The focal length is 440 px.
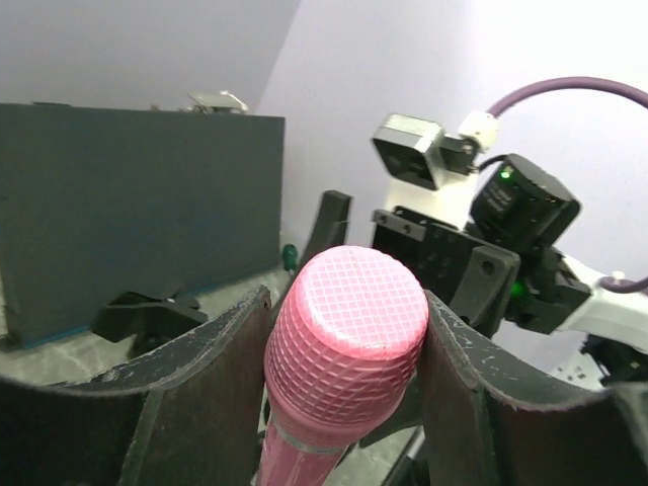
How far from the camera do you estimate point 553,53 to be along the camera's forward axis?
0.665 m

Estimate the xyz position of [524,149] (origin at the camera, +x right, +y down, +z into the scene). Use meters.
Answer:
(0.347, -0.162, 0.724)

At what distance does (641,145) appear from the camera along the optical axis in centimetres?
62.8

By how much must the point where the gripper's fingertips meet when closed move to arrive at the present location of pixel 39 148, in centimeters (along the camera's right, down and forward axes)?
(-33.3, -12.7, 38.2)

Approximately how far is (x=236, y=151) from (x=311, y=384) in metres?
0.674

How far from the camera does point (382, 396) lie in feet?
0.373

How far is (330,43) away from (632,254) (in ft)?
2.228

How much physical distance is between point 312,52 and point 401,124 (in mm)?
716

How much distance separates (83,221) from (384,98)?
1.830 ft

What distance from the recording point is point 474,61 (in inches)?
28.90

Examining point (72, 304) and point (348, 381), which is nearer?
point (348, 381)

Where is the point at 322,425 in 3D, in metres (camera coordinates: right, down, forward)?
(0.000, 0.049, 0.118)

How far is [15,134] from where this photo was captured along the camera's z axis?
51.1 cm

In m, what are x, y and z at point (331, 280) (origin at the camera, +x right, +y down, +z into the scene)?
(0.002, 0.010, 0.118)

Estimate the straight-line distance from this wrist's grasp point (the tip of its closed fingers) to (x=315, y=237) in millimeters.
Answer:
158

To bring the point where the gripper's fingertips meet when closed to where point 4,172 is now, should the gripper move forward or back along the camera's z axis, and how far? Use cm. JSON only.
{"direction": "forward", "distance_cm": 36.3}

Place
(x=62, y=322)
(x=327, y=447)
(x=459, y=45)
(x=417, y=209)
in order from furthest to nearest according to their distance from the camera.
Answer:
(x=459, y=45), (x=62, y=322), (x=417, y=209), (x=327, y=447)

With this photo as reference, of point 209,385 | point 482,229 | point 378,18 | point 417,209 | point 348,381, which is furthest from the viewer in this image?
point 378,18

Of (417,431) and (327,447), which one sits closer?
(327,447)

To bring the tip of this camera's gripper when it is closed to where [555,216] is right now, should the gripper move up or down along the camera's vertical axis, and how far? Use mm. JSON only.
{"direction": "up", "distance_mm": 37}

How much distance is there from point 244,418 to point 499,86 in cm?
76.2

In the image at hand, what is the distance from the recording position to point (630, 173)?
0.646m

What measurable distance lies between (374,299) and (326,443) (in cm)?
4.7

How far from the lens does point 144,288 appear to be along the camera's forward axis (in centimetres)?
67.8

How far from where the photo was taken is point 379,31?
816 millimetres

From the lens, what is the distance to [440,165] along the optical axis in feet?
0.868

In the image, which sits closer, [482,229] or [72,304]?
[482,229]
